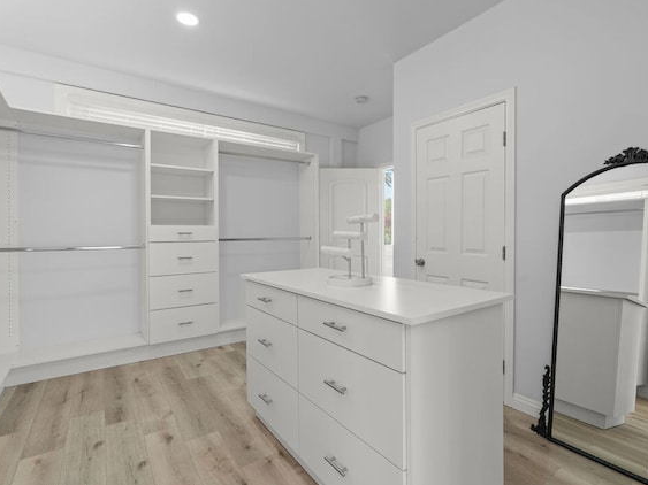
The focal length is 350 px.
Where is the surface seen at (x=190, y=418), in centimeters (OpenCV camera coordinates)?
(-82, 108, 219)

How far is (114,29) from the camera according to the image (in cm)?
266

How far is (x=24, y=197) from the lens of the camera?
3.04 metres

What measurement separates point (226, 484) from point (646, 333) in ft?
6.61

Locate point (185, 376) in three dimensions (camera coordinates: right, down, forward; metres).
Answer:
(-1.10, 1.08, 2.86)

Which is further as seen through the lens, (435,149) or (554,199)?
(435,149)

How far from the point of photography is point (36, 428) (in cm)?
213

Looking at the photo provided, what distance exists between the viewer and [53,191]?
3.15 metres

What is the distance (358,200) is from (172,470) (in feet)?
11.5

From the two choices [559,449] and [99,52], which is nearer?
[559,449]

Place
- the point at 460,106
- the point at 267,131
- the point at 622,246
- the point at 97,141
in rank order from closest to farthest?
the point at 622,246 < the point at 460,106 < the point at 97,141 < the point at 267,131

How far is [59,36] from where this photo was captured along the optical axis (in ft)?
9.06

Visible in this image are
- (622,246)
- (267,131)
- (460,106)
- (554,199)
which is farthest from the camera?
(267,131)

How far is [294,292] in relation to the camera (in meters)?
1.65

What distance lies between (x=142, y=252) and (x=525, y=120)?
11.0ft

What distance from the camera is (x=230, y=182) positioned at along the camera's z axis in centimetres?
405

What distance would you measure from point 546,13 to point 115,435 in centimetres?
349

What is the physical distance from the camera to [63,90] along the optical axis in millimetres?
3142

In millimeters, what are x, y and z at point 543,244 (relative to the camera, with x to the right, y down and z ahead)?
(1336, 10, 2074)

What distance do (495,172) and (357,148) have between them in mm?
2972

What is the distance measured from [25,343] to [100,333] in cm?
53

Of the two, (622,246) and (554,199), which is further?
(554,199)

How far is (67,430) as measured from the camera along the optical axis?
6.87 ft
